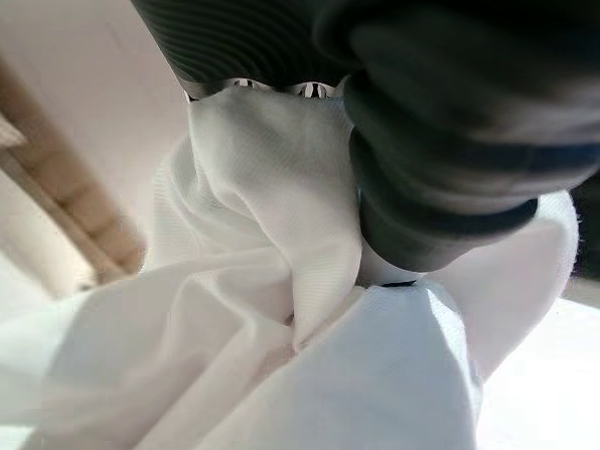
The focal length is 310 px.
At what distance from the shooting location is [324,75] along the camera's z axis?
0.268ft

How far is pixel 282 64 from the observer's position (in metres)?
0.08

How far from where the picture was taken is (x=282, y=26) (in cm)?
7.6

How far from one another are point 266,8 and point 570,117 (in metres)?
0.06

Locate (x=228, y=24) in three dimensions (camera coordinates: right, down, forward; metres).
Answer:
(-0.017, -0.047, 0.078)

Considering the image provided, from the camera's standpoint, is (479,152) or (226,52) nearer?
(479,152)

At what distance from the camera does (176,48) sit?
0.291ft

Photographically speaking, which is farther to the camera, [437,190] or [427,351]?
[427,351]

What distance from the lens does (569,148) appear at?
55 millimetres

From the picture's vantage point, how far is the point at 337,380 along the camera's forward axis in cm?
9.8

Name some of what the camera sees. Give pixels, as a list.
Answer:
- cloth [278,321]

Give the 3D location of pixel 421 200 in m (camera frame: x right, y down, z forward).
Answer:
(0.026, -0.005, 0.067)

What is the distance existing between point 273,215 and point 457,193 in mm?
41

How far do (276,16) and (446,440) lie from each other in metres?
0.13

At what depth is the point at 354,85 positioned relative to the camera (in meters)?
0.06

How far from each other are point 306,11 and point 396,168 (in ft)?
0.12

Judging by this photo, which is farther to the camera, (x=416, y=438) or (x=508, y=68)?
(x=416, y=438)

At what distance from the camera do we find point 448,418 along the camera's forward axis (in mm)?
99
